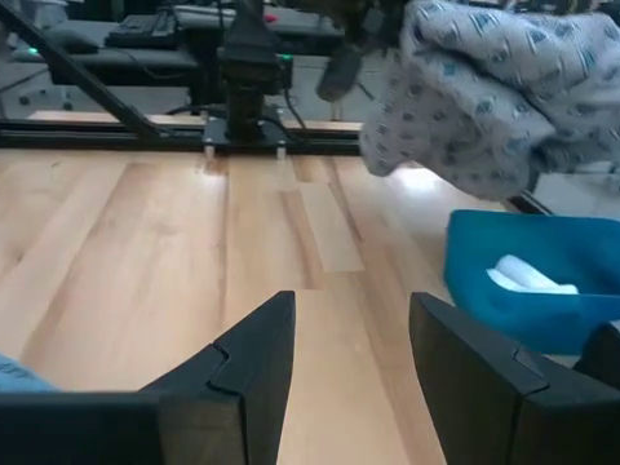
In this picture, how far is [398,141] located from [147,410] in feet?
1.346

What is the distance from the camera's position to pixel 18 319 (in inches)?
12.67

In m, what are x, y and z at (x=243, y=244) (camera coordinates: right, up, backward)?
(-0.068, -0.013, -0.433)

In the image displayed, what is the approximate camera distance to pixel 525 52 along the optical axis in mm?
308

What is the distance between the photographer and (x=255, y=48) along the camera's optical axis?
22.64 inches

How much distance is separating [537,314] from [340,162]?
0.398 metres

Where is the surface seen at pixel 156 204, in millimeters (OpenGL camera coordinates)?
(-176, 32, -489)

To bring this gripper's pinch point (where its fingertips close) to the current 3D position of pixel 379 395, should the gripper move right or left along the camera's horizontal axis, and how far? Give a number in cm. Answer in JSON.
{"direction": "right", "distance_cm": 3.4}

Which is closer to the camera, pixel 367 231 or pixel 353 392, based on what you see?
pixel 353 392

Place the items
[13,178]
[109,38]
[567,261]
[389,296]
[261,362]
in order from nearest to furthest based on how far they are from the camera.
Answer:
1. [261,362]
2. [389,296]
3. [567,261]
4. [13,178]
5. [109,38]

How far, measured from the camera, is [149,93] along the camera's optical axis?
0.917 meters

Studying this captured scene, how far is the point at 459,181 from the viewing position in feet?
1.384

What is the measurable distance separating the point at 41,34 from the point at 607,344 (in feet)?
2.236

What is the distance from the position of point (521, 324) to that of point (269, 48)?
1.537 ft

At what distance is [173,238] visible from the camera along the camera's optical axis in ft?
1.423

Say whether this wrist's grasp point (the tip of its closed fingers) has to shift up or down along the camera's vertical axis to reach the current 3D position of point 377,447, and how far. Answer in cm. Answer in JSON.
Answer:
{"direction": "down", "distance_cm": 11.3}

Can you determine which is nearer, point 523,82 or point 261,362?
point 261,362

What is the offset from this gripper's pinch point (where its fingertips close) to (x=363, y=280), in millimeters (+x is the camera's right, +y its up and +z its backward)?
(37, -27, -289)

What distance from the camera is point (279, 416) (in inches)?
3.42

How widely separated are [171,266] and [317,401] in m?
0.192

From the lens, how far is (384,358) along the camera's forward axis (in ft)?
1.040

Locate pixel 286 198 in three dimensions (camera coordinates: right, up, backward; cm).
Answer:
(-3.0, 4.3, -52.9)

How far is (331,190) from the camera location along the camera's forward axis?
0.560m

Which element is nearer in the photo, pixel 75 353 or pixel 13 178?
pixel 75 353

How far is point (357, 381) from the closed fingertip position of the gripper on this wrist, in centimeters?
20.9

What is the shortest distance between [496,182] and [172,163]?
422mm

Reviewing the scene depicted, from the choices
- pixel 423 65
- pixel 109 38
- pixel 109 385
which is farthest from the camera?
pixel 109 38
